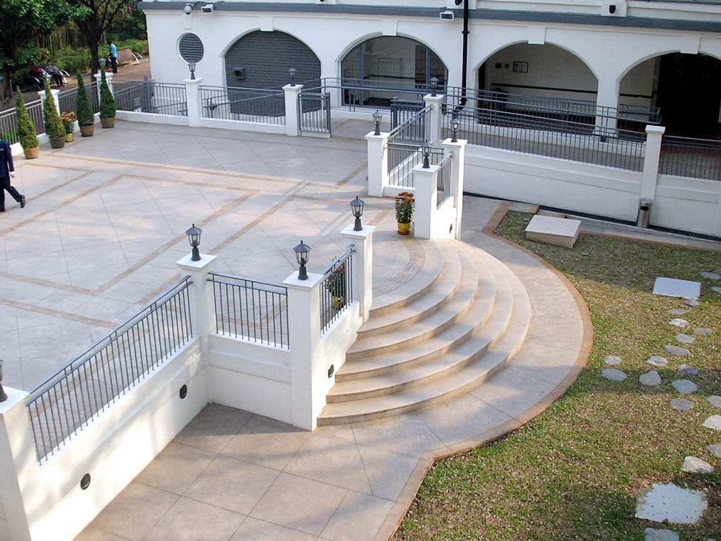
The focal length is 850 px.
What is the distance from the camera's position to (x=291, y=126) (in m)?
21.2

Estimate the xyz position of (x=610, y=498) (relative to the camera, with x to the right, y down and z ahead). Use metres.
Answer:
(2.96, 2.71, 10.39)

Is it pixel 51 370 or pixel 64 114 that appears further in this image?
pixel 64 114

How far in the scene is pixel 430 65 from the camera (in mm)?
24419

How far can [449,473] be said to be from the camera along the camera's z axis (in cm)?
1074

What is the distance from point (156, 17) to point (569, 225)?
49.2 feet

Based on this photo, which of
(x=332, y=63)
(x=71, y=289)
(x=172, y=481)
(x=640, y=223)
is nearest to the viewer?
(x=172, y=481)

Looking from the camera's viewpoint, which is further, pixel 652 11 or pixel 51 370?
pixel 652 11

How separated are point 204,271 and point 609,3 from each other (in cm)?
1480

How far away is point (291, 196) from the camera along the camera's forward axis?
55.2ft

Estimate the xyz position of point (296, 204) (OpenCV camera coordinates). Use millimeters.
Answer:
(-1242, -1294, 16424)

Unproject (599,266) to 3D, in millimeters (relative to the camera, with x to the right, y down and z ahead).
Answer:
(4661, -78, 16927)

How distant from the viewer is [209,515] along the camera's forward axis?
9.90m

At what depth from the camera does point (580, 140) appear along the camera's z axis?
20.5 m

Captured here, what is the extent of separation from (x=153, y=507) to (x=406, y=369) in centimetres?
409

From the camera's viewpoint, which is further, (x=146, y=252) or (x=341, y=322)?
(x=146, y=252)

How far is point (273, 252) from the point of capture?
46.5ft

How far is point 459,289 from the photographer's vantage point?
13925 mm

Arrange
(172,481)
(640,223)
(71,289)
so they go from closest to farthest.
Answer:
(172,481) → (71,289) → (640,223)

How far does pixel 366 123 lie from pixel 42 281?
449 inches

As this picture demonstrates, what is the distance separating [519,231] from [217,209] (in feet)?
21.5

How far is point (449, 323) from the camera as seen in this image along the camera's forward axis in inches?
514

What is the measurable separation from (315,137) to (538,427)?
11.5m
